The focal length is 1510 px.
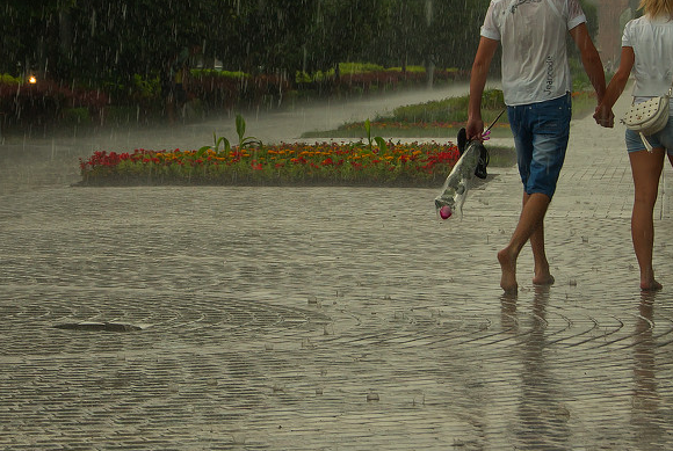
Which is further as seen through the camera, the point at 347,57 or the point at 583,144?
the point at 347,57

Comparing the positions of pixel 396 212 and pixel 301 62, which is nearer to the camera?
pixel 396 212

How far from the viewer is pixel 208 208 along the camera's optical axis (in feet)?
46.5

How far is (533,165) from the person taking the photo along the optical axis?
27.1ft

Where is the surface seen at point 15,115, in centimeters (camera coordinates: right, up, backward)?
(-628, 215, -2928)

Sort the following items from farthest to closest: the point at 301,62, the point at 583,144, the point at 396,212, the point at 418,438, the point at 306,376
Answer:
the point at 301,62
the point at 583,144
the point at 396,212
the point at 306,376
the point at 418,438

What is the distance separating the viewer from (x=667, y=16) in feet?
28.7

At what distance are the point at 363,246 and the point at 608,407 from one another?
5429 mm

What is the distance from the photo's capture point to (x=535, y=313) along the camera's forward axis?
775 centimetres

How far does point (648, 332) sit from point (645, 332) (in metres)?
0.01

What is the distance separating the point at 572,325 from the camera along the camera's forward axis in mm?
7408

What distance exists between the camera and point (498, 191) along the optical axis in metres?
15.8

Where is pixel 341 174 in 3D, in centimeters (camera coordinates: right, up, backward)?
(6, 58, -1709)

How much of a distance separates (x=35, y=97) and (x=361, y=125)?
651 cm

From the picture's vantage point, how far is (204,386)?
19.4 ft

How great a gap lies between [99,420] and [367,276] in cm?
407

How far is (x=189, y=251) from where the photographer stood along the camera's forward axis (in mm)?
10695

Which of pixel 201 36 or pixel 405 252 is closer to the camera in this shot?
pixel 405 252

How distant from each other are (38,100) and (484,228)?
19.1 metres

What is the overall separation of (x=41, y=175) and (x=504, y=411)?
13.7 meters

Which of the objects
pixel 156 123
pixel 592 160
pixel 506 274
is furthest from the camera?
pixel 156 123

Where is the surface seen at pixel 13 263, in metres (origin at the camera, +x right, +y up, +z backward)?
(-2.13, -0.25, -9.90)

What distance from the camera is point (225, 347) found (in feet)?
22.3
